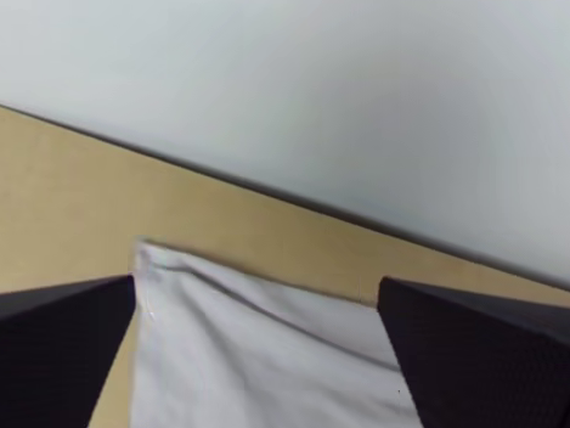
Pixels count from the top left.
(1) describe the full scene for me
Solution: A piece of white or light grey fabric lies on a tan surface, with a dark gripper finger on either side of it. A plain pale surface fills the top of the view, with a dark line along its lower edge.
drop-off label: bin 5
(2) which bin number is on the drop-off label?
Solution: The drop-off label says bin 5.
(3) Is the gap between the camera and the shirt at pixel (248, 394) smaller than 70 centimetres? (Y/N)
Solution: Y.
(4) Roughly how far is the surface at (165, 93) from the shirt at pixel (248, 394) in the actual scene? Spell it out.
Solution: Twenty-seven centimetres.
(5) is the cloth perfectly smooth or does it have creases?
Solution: It has creases in it.
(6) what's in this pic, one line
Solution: A wrist camera view of two dark gripper fingers around a pale piece of cloth on a tan surface.
